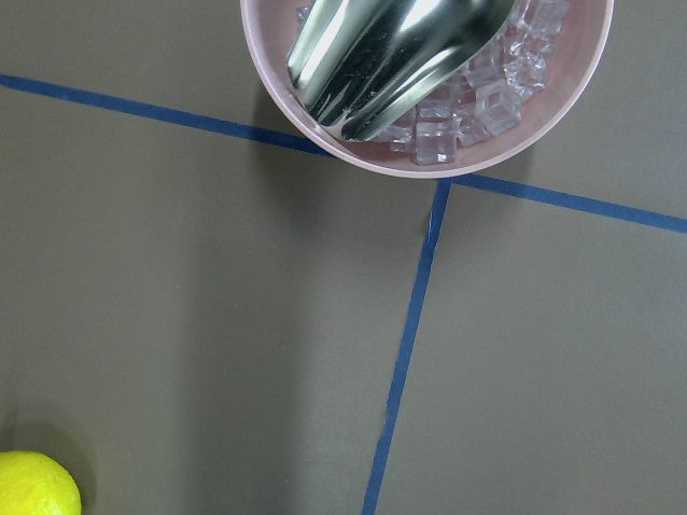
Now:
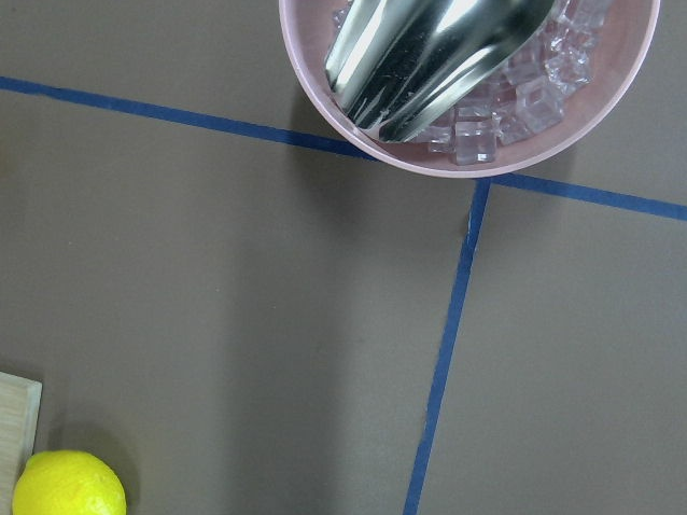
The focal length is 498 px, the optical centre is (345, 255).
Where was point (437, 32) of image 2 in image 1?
[400, 33]
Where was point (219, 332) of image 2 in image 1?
[178, 329]
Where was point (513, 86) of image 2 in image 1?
[473, 89]
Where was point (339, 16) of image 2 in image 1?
[303, 13]
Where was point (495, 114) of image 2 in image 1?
[456, 116]
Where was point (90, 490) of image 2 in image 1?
[43, 492]
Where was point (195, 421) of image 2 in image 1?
[153, 420]
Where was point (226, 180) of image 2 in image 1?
[187, 175]
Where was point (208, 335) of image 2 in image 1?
[167, 332]
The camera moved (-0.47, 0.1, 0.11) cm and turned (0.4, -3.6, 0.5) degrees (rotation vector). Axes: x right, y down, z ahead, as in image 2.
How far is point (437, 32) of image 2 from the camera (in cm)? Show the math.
In image 1: (400, 33)
Lens distortion: small
With the camera's turn undone = (400, 33) rotated by (-0.4, 3.6, -0.5) degrees = (430, 35)
Parallax in x = 430 - 437 = -7 px, too small to triangulate
Depth ≈ 28.4 cm
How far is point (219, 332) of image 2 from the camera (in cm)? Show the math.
In image 1: (178, 329)
Lens distortion: small
With the camera's turn undone = (178, 329) rotated by (-0.4, 3.6, -0.5) degrees = (213, 332)
Parallax in x = 213 - 219 = -6 px, too small to triangulate
Depth ≈ 38.7 cm
